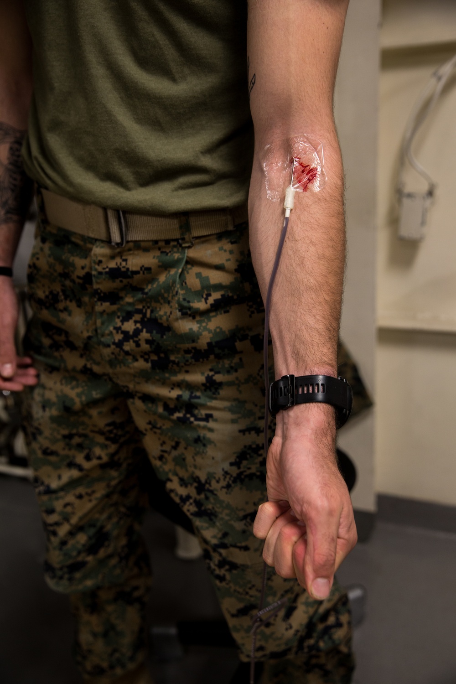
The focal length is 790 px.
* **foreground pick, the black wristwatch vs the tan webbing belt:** The black wristwatch.
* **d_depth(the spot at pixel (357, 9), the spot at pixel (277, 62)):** 0.563 meters.
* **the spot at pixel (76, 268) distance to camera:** 1.093 meters.
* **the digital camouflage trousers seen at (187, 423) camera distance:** 1.073 meters.
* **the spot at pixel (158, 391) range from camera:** 1.079 meters.
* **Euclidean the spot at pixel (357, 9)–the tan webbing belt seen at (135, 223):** 0.710 meters.
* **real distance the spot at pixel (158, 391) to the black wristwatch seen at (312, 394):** 0.310 meters.
